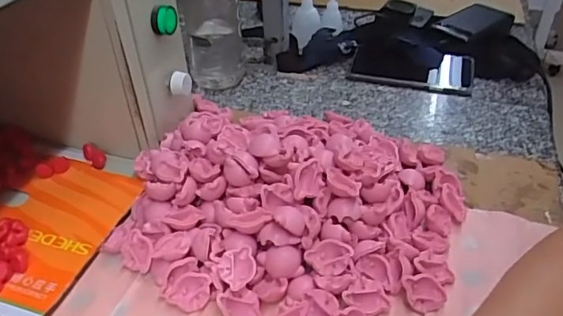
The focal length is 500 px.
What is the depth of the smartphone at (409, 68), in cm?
67.7
